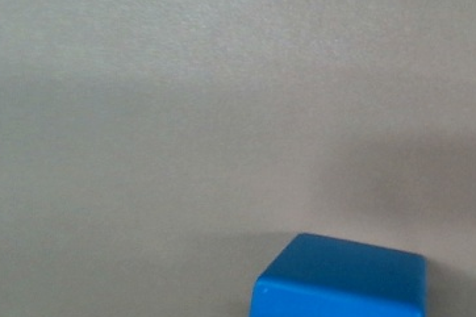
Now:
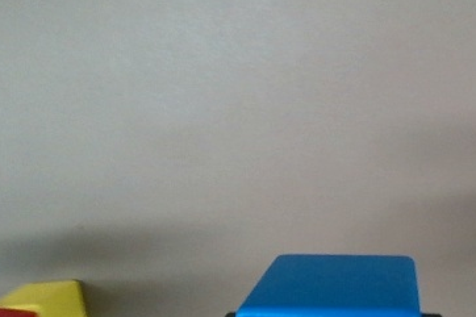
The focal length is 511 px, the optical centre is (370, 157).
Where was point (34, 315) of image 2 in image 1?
out of view
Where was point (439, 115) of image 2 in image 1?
[77, 222]
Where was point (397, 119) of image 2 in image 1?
[2, 208]
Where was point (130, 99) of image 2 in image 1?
out of view
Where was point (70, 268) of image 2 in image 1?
out of view
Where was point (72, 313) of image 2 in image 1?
out of view
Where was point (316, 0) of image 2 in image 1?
out of view
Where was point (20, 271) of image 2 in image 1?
out of view
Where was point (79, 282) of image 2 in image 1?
out of view
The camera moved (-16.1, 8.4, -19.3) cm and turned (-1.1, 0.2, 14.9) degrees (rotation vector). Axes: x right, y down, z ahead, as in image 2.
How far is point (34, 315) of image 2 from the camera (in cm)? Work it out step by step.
Same point in image 1: out of view, so can't triangulate
Depth ≈ 38.9 cm
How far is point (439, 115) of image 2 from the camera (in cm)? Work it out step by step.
Same point in image 1: (77, 222)
Lens distortion: small
Corrected for the turn = (77, 222) rotated by (1.1, -0.2, -14.9) degrees = (101, 285)
Disparity in x = 101 - 439 = -338 px
Pixels from centre = 101 - 370 = -269 px
Depth = (focal length × move right - pixels from centre × move ahead) / disparity = (511 × (-16.1) - (-269) × (-19.3)) / (-338) = (-8227.1 - 5191.7) / (-338) = -13418.8 / (-338) = 39.7 cm
